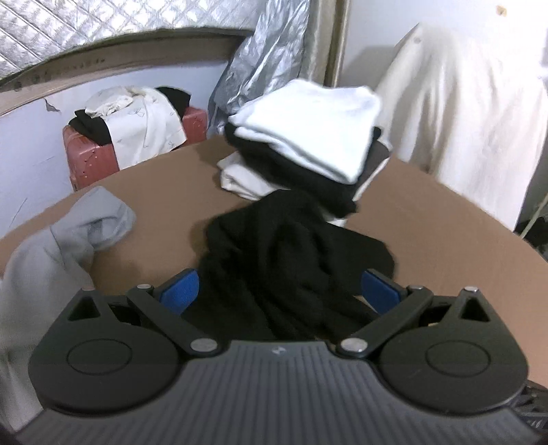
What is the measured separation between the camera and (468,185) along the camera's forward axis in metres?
0.82

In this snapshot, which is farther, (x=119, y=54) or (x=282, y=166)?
(x=119, y=54)

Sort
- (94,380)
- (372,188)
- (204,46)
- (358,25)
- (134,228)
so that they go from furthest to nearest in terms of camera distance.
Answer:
(358,25) > (204,46) > (372,188) > (134,228) > (94,380)

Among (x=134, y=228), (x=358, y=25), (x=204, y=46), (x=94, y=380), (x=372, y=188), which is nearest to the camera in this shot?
(x=94, y=380)

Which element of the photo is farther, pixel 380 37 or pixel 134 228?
pixel 380 37

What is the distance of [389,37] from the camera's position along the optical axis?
1.09 m

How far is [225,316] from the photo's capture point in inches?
11.73

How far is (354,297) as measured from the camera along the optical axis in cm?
34.7

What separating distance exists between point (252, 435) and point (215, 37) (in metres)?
1.26

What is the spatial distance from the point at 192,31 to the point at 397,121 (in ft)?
3.01

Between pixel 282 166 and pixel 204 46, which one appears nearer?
pixel 282 166

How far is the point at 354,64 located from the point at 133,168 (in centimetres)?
141.0

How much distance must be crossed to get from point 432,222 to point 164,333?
65.8cm

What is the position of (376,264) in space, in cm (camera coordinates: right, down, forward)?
(15.6, 7.0, 37.9)

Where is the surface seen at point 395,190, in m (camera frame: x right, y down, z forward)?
(0.328, -0.084, 0.653)

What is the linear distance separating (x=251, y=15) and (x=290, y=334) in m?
1.04

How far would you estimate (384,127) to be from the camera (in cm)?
104.4

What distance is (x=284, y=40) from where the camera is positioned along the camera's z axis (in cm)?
107.2

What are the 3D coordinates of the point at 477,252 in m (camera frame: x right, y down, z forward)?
(0.521, 0.082, 0.512)

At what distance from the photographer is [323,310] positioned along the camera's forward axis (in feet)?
1.06

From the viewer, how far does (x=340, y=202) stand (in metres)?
0.46

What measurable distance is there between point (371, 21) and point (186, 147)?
1.35m

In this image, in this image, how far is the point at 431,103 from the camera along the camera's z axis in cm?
82.7
